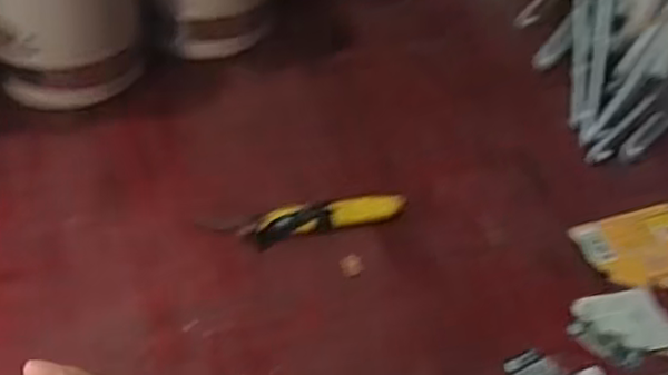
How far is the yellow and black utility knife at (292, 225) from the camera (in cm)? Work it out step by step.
Opposite edges: (202, 226), (406, 201)
Real span parallel to the image plane ≈ 16.0 cm
Apparent span = √((406 - 202)² + (226 - 201)²) = 206 px
Focal length ≈ 770 px
Distance from the camera = focal length × real span / apparent span = 770 × 16.0 / 206 = 59.8 cm
